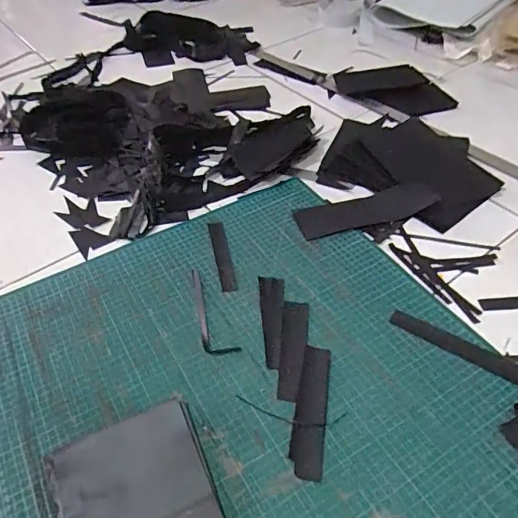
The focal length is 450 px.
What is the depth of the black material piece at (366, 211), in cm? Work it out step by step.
Edge pixels: (298, 228), (436, 193)
Actual size ≈ 24.2 cm
Size in pixels = sqrt((436 - 298)^2 + (228 - 193)^2) = 142 px
Distance from the camera = focal length * actual size / size in pixels = 450 * 24.2 / 142 = 76.7 cm
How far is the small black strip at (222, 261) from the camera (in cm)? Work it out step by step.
Edge pixels: (214, 222), (231, 292)
Actual size ≈ 11.2 cm
Size in pixels = sqrt((231 - 214)^2 + (292 - 222)^2) = 72 px
Distance from the camera = focal length * actual size / size in pixels = 450 * 11.2 / 72 = 70.0 cm
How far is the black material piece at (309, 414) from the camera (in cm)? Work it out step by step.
Edge pixels: (314, 347), (304, 480)
Actual size ≈ 15.9 cm
Size in pixels = sqrt((314 - 304)^2 + (480 - 347)^2) = 133 px
Distance from the camera = focal length * actual size / size in pixels = 450 * 15.9 / 133 = 53.8 cm
